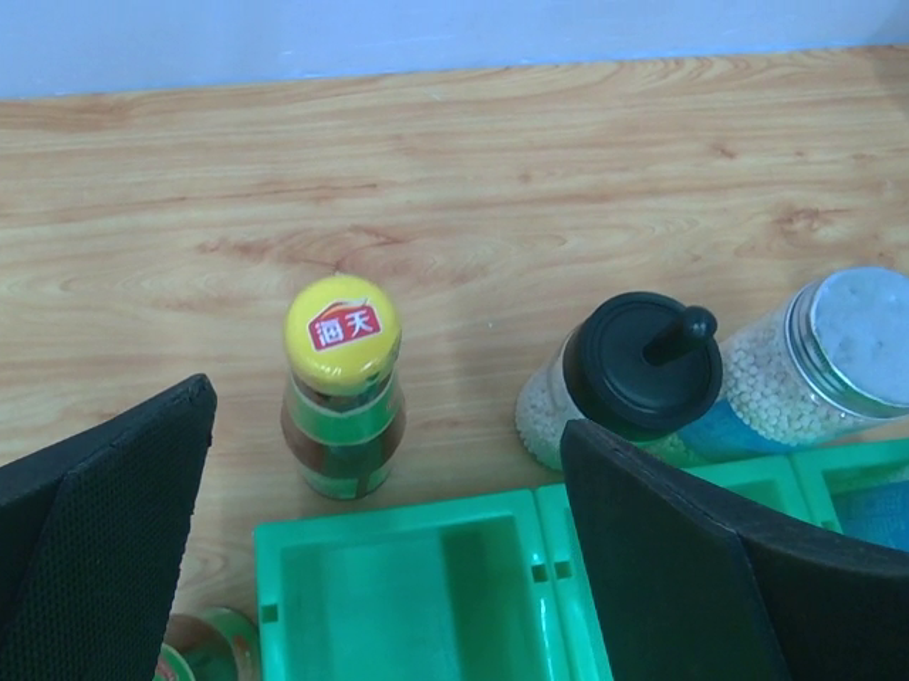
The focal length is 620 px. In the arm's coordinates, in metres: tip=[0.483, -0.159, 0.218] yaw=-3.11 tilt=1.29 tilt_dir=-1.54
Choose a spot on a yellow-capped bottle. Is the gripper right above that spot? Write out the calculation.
Yellow-capped bottle: at (344, 400)
Going straight down, the gripper lands at: (374, 506)
Error right in the picture: about -0.011 m
Error up in the picture: about 0.016 m
Picture right, in the arm's axes = (cos(yaw), sin(yaw)) = (cos(-3.11), sin(-3.11)) = (-1.000, -0.032)
Picture up, in the arm's axes = (-sin(yaw), cos(yaw)) = (0.032, -1.000)
Move = error right * picture right + error up * picture up = -0.011 * (-1.000, -0.032) + 0.016 * (0.032, -1.000) = (0.012, -0.016) m
Goal = tip + move = (0.483, -0.159) + (0.012, -0.016) = (0.495, -0.175) m
Distance to move = sqrt(0.012^2 + (-0.016)^2) = 0.02000 m
Lined up (within 0.02 m)? 0.02000 >= 0.02, so no
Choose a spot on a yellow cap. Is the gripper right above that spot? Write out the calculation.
Yellow cap: at (340, 322)
Going straight down, the gripper lands at: (374, 506)
Error right in the picture: about -0.013 m
Error up in the picture: about 0.030 m
Picture right, in the arm's axes = (cos(yaw), sin(yaw)) = (cos(-3.11), sin(-3.11)) = (-1.000, -0.032)
Picture up, in the arm's axes = (-sin(yaw), cos(yaw)) = (0.032, -1.000)
Move = error right * picture right + error up * picture up = -0.013 * (-1.000, -0.032) + 0.030 * (0.032, -1.000) = (0.014, -0.030) m
Goal = tip + move = (0.483, -0.159) + (0.014, -0.030) = (0.497, -0.189) m
Distance to move = sqrt(0.014^2 + (-0.030)^2) = 0.033 m
Lined up (within 0.02 m)? 0.033 >= 0.02, so no
